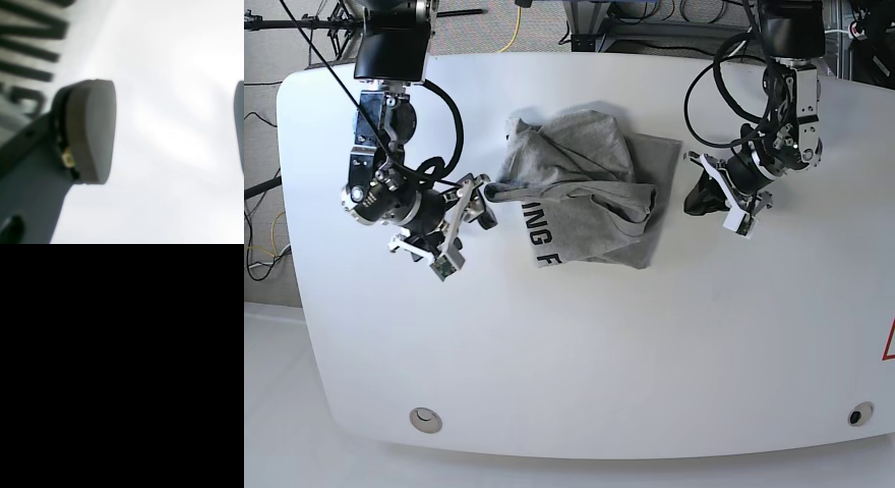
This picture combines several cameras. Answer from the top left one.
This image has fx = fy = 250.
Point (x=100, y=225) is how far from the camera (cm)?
around 18.0 cm
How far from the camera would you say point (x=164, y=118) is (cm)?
around 16.6 cm
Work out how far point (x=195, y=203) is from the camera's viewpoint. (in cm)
around 16.6 cm
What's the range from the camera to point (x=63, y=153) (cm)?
around 8.7 cm
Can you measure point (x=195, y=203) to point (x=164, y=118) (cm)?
around 6.2 cm
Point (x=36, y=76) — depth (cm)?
around 15.7 cm
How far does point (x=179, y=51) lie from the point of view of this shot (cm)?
around 16.1 cm
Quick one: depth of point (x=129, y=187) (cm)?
around 17.4 cm
